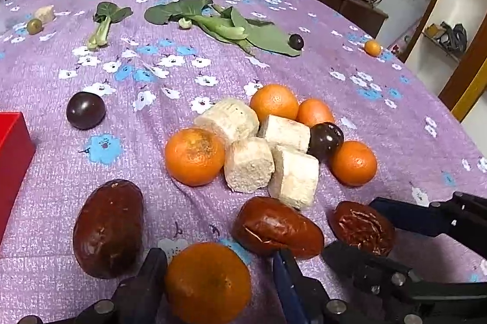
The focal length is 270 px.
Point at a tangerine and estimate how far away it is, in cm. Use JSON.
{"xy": [207, 285], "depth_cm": 9.8}
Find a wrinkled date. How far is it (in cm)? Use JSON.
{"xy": [364, 227], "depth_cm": 13.8}
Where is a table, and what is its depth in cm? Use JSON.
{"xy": [396, 97], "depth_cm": 30.7}
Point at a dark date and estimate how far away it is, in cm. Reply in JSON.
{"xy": [109, 228], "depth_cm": 10.5}
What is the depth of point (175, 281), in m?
0.100
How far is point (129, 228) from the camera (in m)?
0.111
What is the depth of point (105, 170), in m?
0.154
